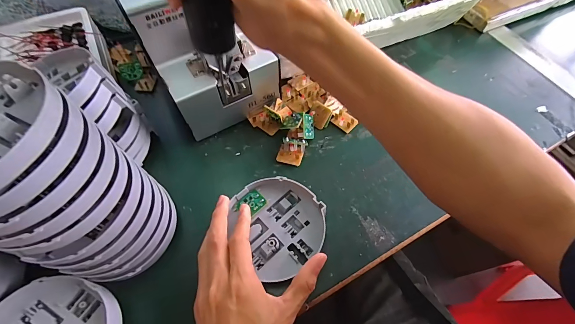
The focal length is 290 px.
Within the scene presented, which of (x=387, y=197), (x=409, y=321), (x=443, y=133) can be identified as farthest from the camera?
(x=409, y=321)

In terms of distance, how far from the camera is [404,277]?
0.49 meters

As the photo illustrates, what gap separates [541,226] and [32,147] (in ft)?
1.08

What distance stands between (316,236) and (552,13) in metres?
0.61

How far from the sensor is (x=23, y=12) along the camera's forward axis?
0.40 meters

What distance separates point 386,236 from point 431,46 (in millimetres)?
329

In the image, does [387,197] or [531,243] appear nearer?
[531,243]

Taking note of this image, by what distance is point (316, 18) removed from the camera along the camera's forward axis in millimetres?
180

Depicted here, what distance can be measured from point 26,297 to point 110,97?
190 mm

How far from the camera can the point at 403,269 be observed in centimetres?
50.4

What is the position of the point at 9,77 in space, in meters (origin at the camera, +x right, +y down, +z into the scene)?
(-0.179, -0.054, 0.200)

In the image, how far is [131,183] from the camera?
247mm

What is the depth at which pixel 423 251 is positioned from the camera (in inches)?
36.70

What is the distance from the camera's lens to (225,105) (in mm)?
341

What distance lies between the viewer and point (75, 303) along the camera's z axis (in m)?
0.26

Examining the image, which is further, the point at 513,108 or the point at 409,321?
the point at 409,321

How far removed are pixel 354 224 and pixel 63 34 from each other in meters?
0.45

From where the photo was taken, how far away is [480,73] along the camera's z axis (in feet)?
1.37

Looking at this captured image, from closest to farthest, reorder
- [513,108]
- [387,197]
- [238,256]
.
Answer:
[238,256] < [387,197] < [513,108]

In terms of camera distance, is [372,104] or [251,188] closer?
[372,104]

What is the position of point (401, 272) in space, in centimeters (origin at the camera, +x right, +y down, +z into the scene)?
(20.5, 19.8, 50.0)

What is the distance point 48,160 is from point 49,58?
0.20 metres

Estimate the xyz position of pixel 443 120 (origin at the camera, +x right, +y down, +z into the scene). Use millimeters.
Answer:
(106, -28, 191)
